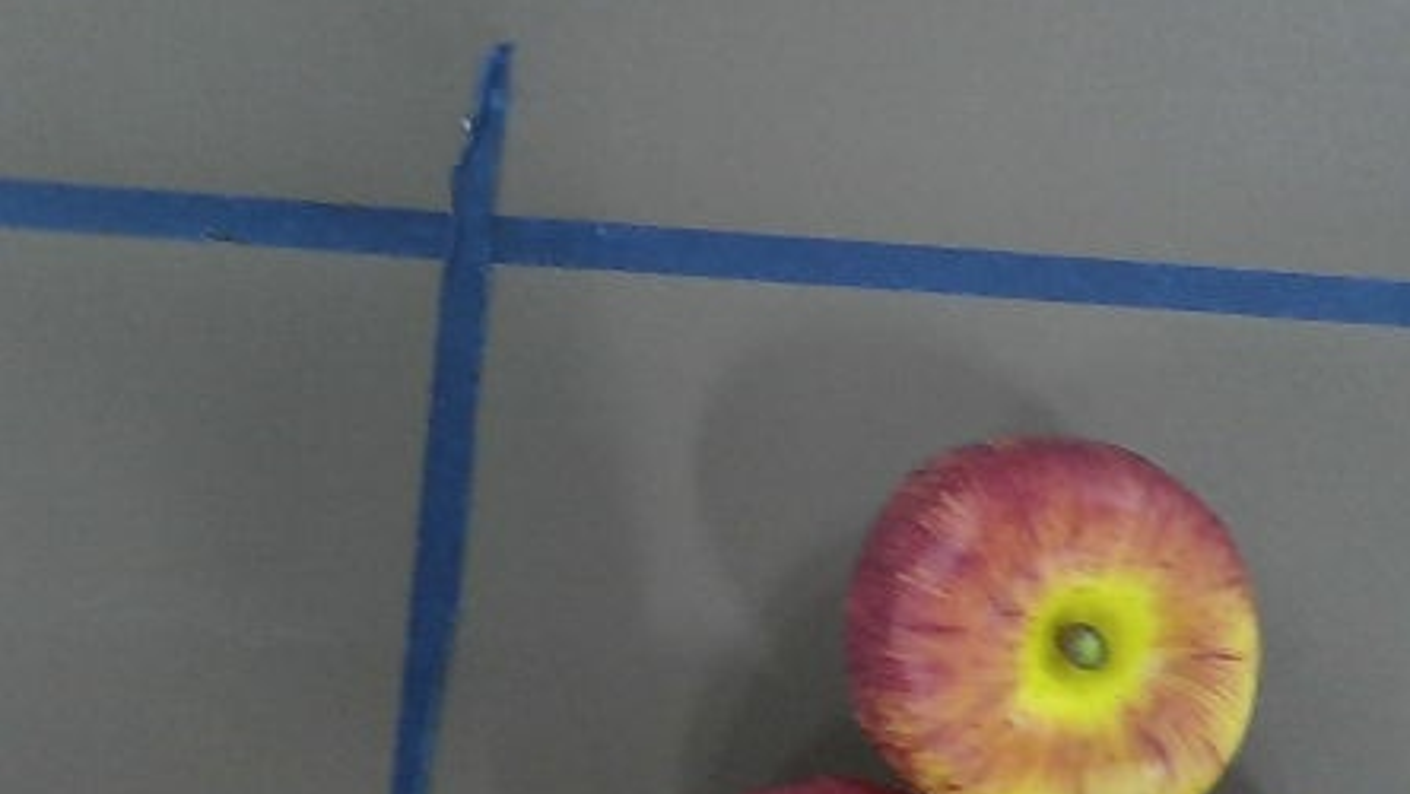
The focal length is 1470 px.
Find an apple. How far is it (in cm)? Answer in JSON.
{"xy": [1055, 652], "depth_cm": 24.2}
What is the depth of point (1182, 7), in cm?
31.3
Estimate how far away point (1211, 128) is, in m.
0.31
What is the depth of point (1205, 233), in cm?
30.9
